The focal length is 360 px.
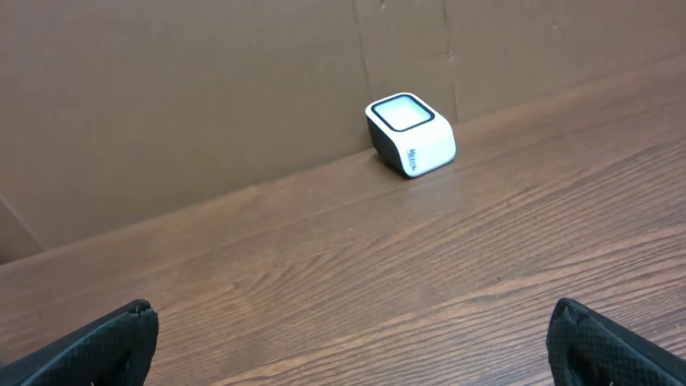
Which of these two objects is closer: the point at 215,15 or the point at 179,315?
the point at 179,315

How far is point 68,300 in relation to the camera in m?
0.456

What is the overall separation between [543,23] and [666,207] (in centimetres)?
40.6

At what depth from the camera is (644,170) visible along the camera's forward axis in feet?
1.293

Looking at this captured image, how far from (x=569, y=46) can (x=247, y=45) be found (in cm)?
56.2

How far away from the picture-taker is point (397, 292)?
330mm

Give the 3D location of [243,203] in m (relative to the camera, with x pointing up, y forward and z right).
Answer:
(-0.017, 0.574, -0.160)

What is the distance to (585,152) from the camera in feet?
1.500

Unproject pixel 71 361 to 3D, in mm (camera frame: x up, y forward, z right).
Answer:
(-32, 67, -52)

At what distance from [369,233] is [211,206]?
31.0 cm

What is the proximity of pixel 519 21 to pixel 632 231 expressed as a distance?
16.73 inches

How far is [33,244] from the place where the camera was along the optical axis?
2.115 ft

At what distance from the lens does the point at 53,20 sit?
49.3 cm

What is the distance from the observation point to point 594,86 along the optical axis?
638mm

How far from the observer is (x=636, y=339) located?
0.230 feet

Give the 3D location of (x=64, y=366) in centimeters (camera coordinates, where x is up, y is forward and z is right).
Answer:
(-3.3, 6.6, -5.2)

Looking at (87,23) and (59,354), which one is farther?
(87,23)

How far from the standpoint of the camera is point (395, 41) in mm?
576

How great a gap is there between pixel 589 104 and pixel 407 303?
50.4 centimetres

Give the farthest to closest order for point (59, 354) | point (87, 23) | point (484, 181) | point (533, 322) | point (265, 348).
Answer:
point (87, 23)
point (484, 181)
point (265, 348)
point (533, 322)
point (59, 354)

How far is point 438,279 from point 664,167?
297mm

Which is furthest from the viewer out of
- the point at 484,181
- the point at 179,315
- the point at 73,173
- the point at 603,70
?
the point at 603,70
